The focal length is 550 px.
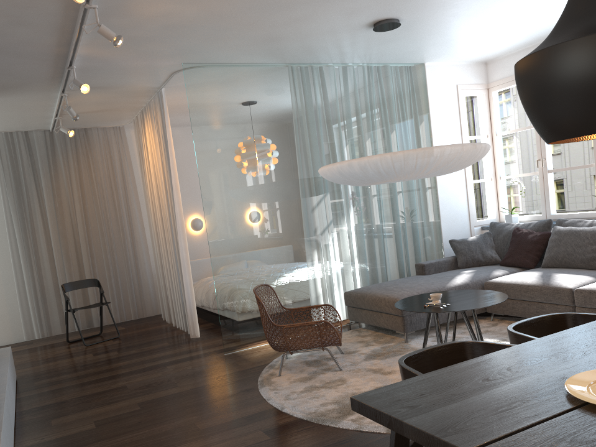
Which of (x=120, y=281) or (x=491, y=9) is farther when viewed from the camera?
(x=120, y=281)

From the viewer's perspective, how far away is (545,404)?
5.08ft

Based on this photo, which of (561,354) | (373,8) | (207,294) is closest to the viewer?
(561,354)

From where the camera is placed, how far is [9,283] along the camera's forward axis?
291 inches

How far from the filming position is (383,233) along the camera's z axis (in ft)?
20.3

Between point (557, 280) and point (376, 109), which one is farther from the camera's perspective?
point (376, 109)

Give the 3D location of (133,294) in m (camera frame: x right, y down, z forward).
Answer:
(-2.34, 1.02, 7.76)

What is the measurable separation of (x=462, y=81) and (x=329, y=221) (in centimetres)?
250

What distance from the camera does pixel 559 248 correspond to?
5.28 metres

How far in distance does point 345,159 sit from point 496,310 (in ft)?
7.20

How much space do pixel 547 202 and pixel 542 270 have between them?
1.37 meters

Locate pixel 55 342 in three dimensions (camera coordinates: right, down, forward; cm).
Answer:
(-319, 156, 708)

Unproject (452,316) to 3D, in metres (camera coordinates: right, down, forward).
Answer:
(1.45, 0.87, 5.12)

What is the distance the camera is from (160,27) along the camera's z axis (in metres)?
4.21

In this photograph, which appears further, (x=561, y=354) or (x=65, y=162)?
(x=65, y=162)

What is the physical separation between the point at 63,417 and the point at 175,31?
3.06 meters

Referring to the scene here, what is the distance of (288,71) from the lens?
572cm

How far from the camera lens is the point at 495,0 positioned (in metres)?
4.66

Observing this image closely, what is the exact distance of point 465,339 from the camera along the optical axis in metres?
4.75

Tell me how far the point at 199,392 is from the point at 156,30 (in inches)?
110

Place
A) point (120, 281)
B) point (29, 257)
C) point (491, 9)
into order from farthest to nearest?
point (120, 281)
point (29, 257)
point (491, 9)

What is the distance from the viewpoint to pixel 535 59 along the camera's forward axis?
57.0 inches

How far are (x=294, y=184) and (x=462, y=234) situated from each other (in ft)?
7.65
